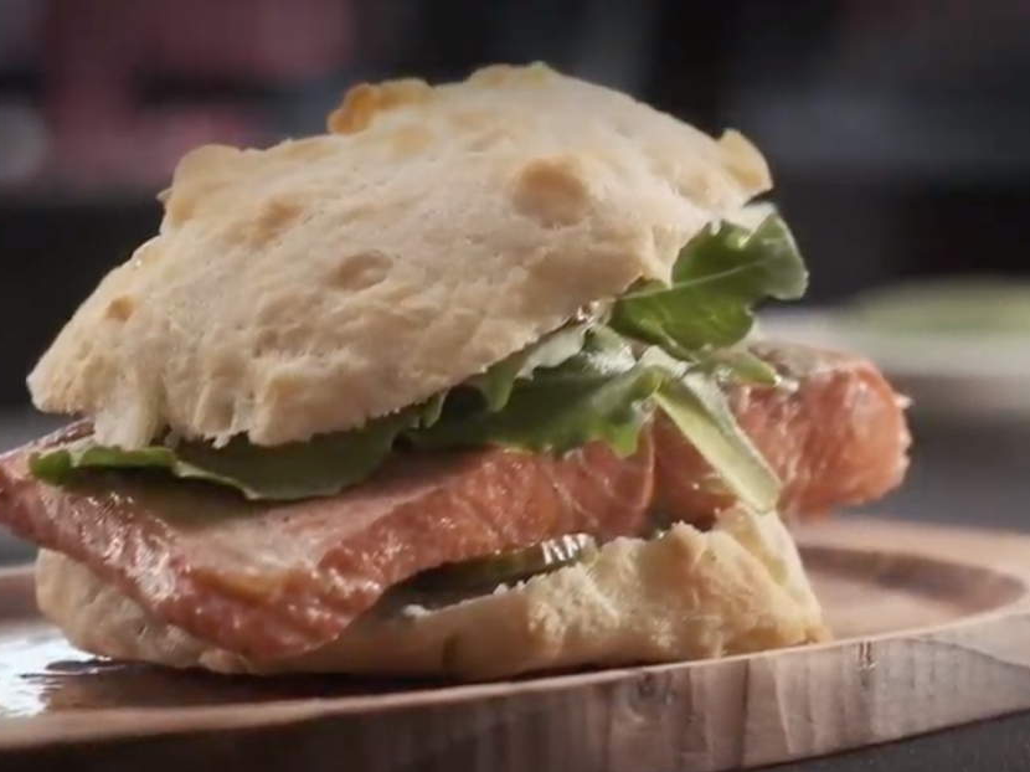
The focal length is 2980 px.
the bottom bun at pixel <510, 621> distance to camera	427 millimetres
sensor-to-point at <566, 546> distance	443 millimetres
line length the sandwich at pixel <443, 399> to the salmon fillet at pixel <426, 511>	18 millimetres
